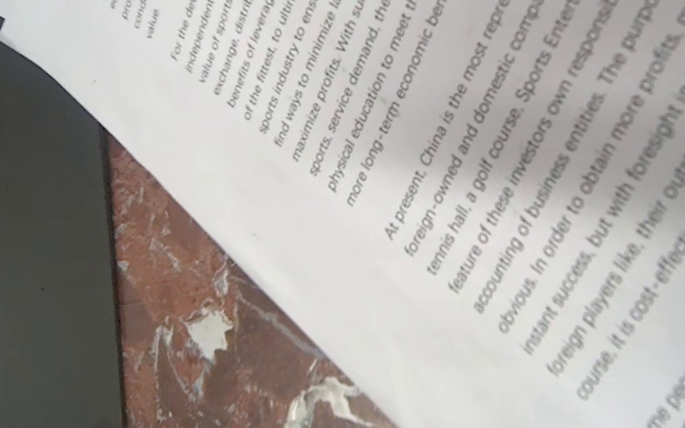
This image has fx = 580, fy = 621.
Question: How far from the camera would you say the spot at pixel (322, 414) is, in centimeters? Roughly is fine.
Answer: 17 cm

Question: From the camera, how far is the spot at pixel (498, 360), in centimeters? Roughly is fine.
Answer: 13 cm

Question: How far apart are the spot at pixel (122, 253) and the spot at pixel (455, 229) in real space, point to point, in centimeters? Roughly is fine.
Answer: 13 cm

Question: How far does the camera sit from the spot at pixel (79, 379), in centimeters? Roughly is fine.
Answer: 25 cm

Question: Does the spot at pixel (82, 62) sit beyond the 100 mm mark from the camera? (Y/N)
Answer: Y

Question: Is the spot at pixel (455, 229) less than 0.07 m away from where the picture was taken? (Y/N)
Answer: N

